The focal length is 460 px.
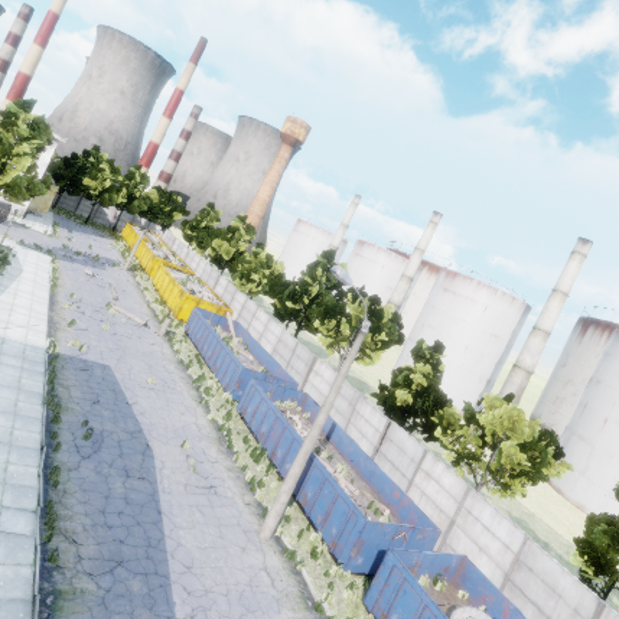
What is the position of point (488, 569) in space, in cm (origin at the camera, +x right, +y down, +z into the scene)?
(754, 1087, 2181)

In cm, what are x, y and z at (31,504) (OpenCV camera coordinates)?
(-831, 568, 1412)

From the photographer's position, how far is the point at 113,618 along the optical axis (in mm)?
12305

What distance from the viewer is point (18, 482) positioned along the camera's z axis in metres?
14.6

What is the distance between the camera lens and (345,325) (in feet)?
126

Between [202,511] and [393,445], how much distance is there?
42.2ft

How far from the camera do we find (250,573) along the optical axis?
16.3 meters

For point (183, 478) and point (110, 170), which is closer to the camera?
point (183, 478)

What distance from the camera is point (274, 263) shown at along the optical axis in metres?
56.2

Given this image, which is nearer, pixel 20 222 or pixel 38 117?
pixel 38 117

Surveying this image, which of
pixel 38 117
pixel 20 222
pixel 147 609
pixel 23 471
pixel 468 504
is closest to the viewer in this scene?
pixel 147 609

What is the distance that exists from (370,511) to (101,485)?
37.7ft

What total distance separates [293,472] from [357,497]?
19.0 feet

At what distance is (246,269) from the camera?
170 feet

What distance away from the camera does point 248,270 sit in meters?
52.4

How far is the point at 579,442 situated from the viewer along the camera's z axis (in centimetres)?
4891

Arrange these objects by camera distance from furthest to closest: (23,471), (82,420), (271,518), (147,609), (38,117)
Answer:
(38,117)
(82,420)
(271,518)
(23,471)
(147,609)

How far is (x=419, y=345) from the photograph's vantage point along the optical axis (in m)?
37.8

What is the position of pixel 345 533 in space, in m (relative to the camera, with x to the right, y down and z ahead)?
(1.31, 8.43, 19.16)

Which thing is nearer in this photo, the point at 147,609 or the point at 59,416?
the point at 147,609

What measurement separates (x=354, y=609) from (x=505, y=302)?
52.7 m

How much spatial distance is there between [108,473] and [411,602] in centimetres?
1104

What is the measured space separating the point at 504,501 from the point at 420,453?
16.1 m
